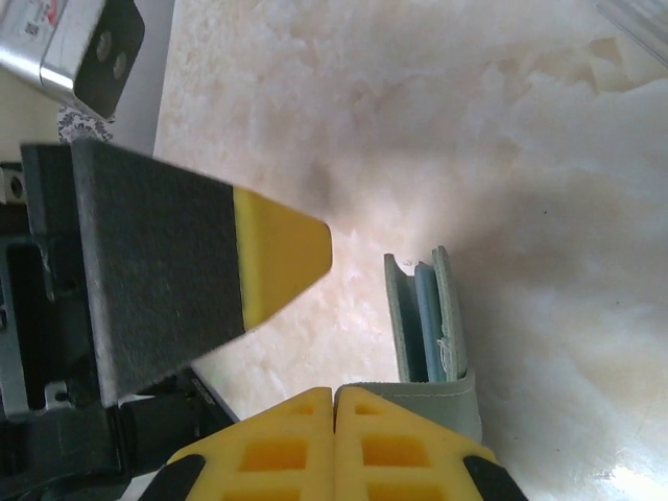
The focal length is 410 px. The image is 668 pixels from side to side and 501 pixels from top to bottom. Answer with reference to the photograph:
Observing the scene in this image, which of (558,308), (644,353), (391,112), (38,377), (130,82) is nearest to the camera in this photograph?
(38,377)

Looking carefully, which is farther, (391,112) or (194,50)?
(194,50)

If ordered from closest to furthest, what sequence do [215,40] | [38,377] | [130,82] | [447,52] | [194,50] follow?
[38,377], [447,52], [215,40], [194,50], [130,82]

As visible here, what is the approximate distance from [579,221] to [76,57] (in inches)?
7.21

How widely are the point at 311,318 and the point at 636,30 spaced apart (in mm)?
217

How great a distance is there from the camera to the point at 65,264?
0.092m

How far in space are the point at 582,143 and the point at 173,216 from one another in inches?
5.91

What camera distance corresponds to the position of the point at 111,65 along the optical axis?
14.5 centimetres

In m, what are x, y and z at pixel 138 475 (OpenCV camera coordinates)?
(-0.157, 0.177, 0.325)

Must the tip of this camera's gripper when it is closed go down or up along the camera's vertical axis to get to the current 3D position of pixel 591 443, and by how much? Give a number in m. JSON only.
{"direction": "down", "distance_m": 0.034}

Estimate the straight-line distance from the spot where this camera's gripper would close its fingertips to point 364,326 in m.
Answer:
0.146

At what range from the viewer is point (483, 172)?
0.186 meters

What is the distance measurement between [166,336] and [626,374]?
5.96 inches

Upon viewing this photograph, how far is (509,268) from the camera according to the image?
0.176 m

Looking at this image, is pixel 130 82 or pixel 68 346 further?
pixel 130 82

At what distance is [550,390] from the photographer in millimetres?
161

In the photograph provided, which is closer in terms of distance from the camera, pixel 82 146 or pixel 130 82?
pixel 82 146

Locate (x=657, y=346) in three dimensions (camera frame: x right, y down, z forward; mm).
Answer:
(109, 31, 137)

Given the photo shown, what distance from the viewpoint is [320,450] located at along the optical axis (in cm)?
6.6

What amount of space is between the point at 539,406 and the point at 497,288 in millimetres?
50

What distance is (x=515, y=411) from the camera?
0.171 m

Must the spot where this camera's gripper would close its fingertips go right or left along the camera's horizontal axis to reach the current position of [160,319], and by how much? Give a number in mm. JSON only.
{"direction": "left", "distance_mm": 40}

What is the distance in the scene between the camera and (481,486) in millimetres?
56

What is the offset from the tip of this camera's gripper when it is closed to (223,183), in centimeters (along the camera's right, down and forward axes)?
(-2.6, -5.2, 0.3)

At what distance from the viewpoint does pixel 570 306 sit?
0.157 metres

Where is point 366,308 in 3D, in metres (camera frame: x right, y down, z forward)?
(0.019, 0.031, 0.237)

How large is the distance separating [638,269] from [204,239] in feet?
0.472
